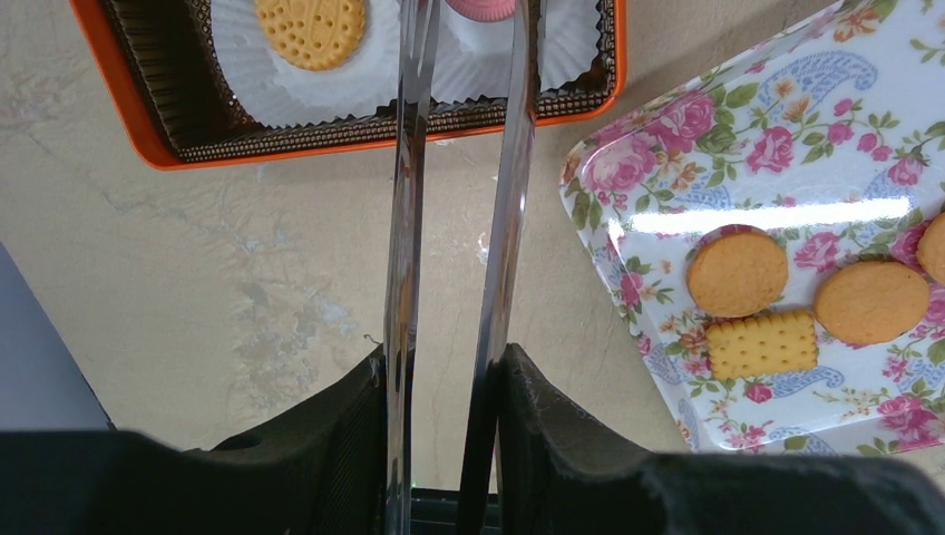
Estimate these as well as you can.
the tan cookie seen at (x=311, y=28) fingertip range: 15.5 centimeters.
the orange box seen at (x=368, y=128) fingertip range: 9.6 centimeters.
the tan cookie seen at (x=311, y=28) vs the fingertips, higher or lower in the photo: Higher.
